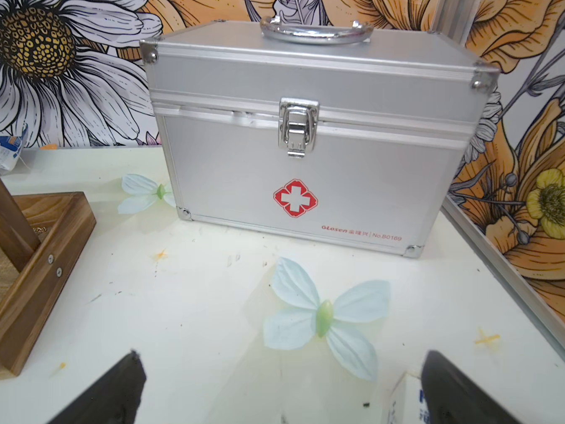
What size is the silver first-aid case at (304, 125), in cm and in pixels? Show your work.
Physical size: about 25.0 cm
Edges: (151, 100), (463, 151)
Size in the image = sqrt((463 - 151)^2 + (151 - 100)^2) = 316 px
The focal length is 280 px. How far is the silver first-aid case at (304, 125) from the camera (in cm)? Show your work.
Depth = focal length * physical size / size in the image = 280 * 25.0 / 316 = 22.2 cm
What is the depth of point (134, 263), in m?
0.266
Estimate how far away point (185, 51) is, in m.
0.212
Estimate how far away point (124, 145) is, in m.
0.475
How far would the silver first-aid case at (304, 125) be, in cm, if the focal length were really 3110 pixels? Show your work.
Depth = focal length * physical size / size in the image = 3110 * 25.0 / 316 = 246.0 cm
